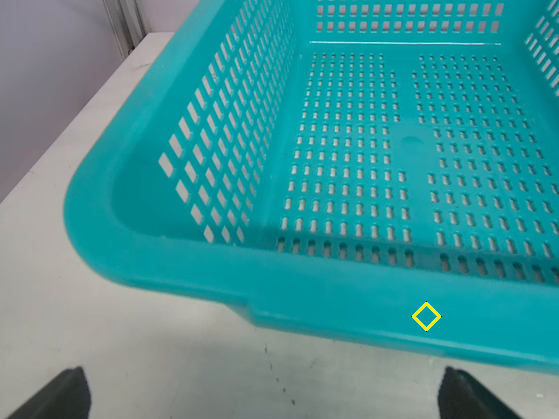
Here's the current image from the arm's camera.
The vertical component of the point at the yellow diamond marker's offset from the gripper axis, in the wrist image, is 33 millimeters up.
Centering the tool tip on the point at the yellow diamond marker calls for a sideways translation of 33 millimeters to the right.
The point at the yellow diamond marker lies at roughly 73 millimeters from the camera.
